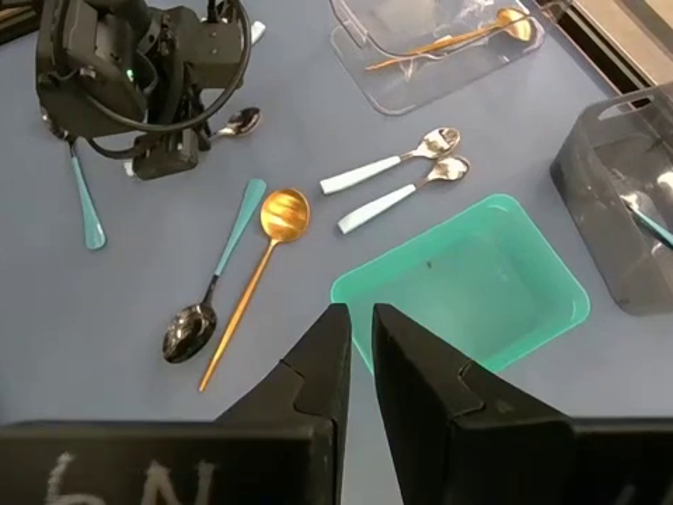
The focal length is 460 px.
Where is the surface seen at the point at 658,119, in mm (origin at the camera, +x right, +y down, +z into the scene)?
(321, -132, 458)

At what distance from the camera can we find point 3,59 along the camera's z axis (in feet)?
1.758

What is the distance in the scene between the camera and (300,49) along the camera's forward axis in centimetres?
53.4

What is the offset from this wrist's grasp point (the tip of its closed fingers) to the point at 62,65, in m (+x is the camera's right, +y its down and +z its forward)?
(-0.171, -0.129, 0.154)

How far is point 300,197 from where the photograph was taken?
1.474 feet

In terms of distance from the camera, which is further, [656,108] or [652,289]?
[656,108]

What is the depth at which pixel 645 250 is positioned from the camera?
1.252ft

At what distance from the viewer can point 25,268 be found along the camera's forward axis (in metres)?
0.453

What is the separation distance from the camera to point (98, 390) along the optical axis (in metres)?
0.415

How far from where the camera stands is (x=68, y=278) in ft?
1.473

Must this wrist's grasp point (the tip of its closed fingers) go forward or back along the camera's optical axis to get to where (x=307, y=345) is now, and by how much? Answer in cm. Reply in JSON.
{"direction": "back", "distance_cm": 2.9}

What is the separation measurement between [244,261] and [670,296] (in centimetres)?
37.1

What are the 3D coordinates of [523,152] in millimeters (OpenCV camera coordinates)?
(200, -107, 491)

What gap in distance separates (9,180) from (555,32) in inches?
25.41

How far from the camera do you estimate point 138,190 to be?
47.9 centimetres

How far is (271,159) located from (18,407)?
33.9 cm

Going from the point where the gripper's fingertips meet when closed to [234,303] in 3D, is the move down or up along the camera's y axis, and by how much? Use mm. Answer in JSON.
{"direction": "down", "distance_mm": 32}

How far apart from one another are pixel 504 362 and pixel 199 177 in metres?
0.352

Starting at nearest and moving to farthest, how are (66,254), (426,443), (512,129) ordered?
(426,443), (66,254), (512,129)

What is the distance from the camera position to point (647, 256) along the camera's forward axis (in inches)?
15.01

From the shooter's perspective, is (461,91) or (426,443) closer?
(426,443)

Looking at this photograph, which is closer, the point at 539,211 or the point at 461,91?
the point at 539,211

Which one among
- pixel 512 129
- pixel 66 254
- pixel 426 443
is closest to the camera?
pixel 426 443

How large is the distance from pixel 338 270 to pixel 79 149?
1.046 ft

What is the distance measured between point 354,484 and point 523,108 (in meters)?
0.423

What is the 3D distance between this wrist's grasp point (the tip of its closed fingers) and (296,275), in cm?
34.2

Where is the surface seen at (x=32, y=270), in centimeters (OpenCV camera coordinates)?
(-30.8, 1.8, 45.2)
